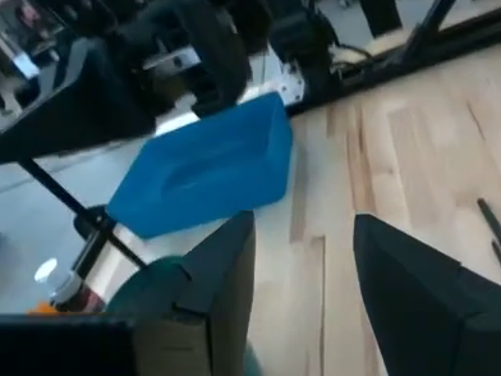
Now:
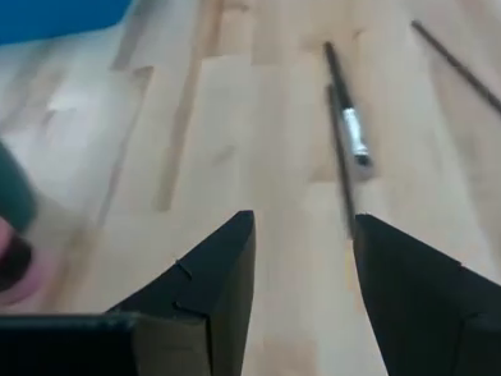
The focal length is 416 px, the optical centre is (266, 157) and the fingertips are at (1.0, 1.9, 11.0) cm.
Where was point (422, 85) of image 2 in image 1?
out of view
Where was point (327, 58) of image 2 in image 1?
[484, 214]
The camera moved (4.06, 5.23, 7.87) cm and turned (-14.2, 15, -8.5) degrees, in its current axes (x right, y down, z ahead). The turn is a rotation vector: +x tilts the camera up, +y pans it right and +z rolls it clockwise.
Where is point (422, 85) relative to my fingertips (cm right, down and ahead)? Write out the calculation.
In image 1: out of view, so can't triangulate
Depth ≈ 29.2 cm
Right of the camera = (x - centre x) × depth / focal length = (422 - 266) × 29.2 / 416 = 10.9 cm
Down from the camera = (y - centre y) × depth / focal length = (85 - 157) × 29.2 / 416 = -5.1 cm
Offset = (right, down, depth) - fingertips = (10.9, -5.1, 29.2) - (1.0, 1.9, 11.0) = (9.9, -7.0, 18.2) cm
Between the fingers? no
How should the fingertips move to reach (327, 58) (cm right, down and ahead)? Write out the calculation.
In image 1: (484, 214)
Lens distortion: small
With the camera's turn undone = (484, 214) rotated by (14.2, -15, 8.5) degrees = (356, 131)
Shift in y = 131 - 58 = 73 px
Pixels from centre = 131 - 157 = -26 px
Depth = (focal length × move down - pixels from centre × move ahead) / shift = (416 × 5.23 - (-26) × 7.87) / 73 = (2175.68 - (-204.62)) / 73 = 2380.3 / 73 = 32.6 cm
Right of the camera = (x - centre x) × depth / focal length = (327 - 266) × 32.6 / 416 = 4.8 cm
Down from the camera = (y - centre y) × depth / focal length = (58 - 157) × 32.6 / 416 = -7.8 cm
Offset = (right, down, depth) - fingertips = (4.8, -7.8, 32.6) - (1.0, 1.9, 11.0) = (3.8, -9.7, 21.6) cm
Between the fingers? no
